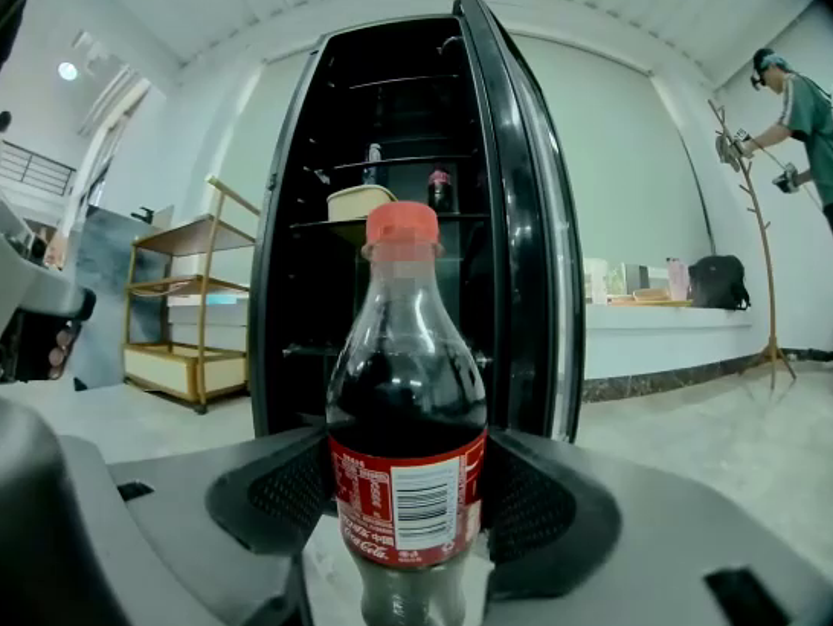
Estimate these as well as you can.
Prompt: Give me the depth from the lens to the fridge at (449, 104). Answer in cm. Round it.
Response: Roughly 52 centimeters.

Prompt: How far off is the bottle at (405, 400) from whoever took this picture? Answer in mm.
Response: It's 60 millimeters away.

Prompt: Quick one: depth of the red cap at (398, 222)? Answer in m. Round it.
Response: That's 0.07 meters.

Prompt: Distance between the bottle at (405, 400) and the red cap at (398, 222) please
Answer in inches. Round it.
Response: Roughly 2 inches in a straight line.

